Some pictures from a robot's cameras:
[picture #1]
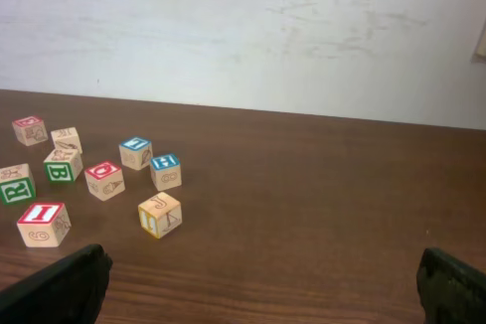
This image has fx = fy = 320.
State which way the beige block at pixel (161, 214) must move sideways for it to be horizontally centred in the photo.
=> right
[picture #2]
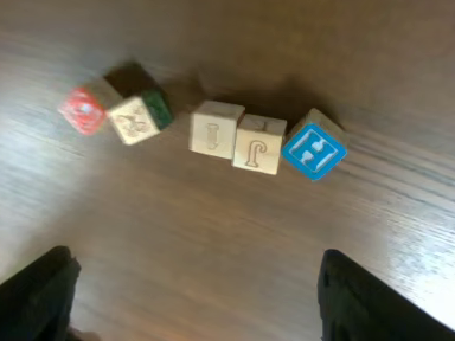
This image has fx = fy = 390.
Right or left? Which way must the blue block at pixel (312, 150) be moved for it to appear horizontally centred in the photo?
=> left
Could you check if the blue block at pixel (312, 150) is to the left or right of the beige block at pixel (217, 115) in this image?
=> right
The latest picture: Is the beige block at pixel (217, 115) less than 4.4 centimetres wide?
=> Yes.
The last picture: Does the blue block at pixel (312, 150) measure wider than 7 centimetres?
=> No.
